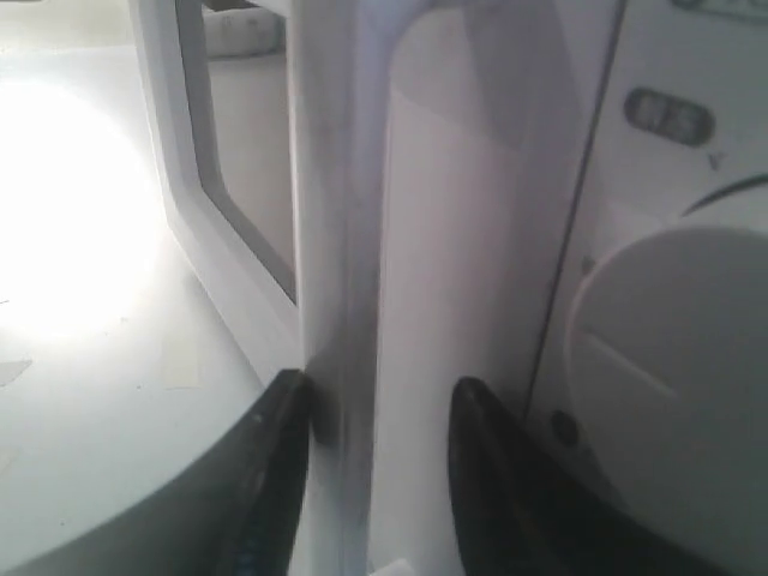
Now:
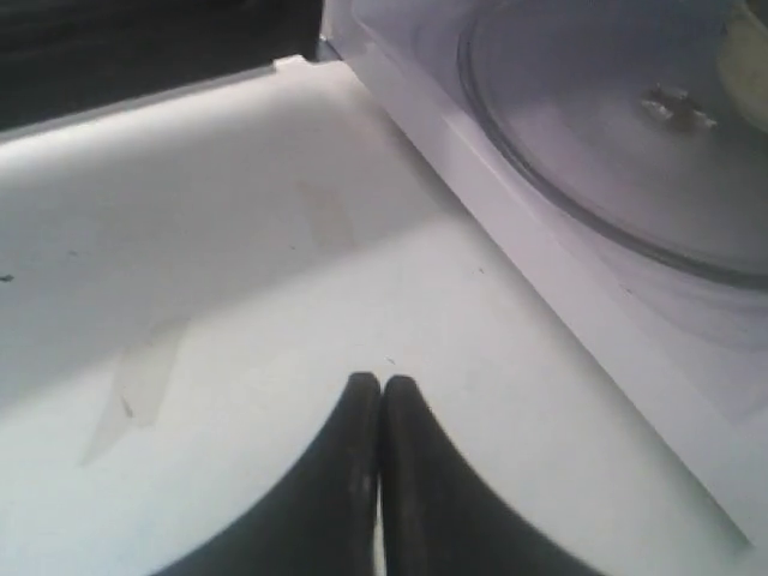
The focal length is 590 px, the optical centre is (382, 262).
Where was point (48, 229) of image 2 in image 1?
out of view
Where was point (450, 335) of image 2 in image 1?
hidden
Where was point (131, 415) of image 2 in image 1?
out of view
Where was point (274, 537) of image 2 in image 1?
on the gripper
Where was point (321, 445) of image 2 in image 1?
on the gripper
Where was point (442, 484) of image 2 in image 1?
on the gripper
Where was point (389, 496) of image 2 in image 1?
on the gripper
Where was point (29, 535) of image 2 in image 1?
out of view
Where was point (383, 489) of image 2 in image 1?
on the gripper
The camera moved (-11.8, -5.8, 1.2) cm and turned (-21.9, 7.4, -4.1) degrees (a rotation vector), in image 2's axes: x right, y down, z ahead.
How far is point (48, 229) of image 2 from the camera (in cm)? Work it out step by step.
Match in image 1: out of view, so can't triangulate
Depth ≈ 27.7 cm
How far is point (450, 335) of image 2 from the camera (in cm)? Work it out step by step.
Match in image 1: hidden, so can't triangulate
Depth ≈ 28.2 cm
